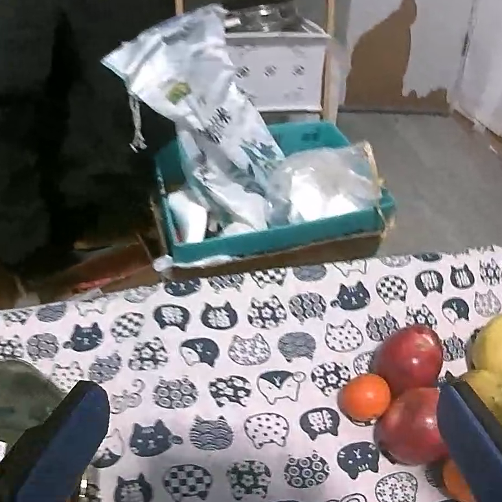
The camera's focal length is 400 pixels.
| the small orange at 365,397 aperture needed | 1.9 inches |
